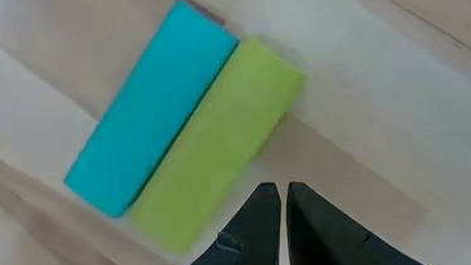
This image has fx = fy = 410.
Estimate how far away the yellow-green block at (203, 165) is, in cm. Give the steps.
True size ≈ 7.5 cm
Endpoints: (154, 239), (277, 57)
Apparent size = √((277 − 154)² + (239 − 57)²) = 220 px
Distance = focal length × true size / apparent size = 410 × 7.5 / 220 = 14.0 cm
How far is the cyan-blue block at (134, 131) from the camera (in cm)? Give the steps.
True size ≈ 7.6 cm
Endpoints: (88, 201), (209, 19)
Apparent size = √((209 − 88)² + (201 − 19)²) = 219 px
Distance = focal length × true size / apparent size = 410 × 7.6 / 219 = 14.2 cm
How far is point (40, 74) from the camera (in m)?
0.157
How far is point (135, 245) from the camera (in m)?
0.160
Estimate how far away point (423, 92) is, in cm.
14.1
